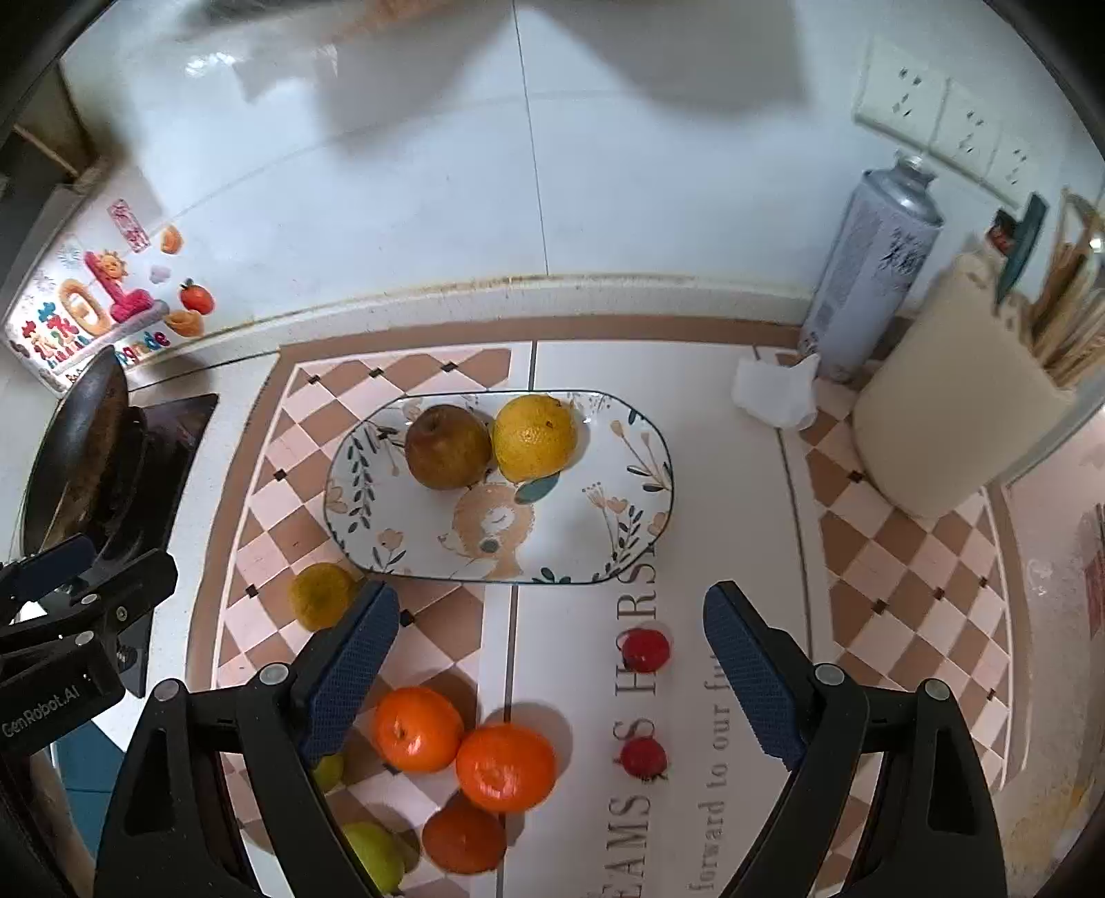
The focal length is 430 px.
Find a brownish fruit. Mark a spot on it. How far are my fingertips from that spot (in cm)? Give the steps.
Where the fingertips would meet: at (553, 587), depth ~ 12.9 cm
Brownish fruit: at (447, 438), depth ~ 29.3 cm
Forward = object depth - fingertip depth = 29.3 - 12.9 = 16.4 cm
Right of the fingertips ~ -7.3 cm
Down from the fingertips ~ -5.9 cm
Straight-line distance = sqrt(forward**2 + right**2 + down**2) = sqrt(16.4**2 + (-7.3)**2 + (-5.9)**2) = 18.9 cm
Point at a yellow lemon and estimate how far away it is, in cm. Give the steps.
Position in the image: (535, 428)
Opposite edges: (493, 444), (575, 428)
Span in the image = sqrt((575 - 493)**2 + (444 - 428)**2) = 84 px
True span ~ 5.9 cm
Distance from the camera = focal length * true span / span in the image = 430 * 5.9 / 84 = 30.2 cm
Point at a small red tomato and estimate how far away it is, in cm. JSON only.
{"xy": [646, 650], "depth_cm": 25.5}
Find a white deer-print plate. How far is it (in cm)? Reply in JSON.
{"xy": [577, 525], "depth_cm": 31.5}
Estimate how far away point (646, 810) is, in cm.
22.0
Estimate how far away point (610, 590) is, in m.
0.298
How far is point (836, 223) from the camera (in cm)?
28.6
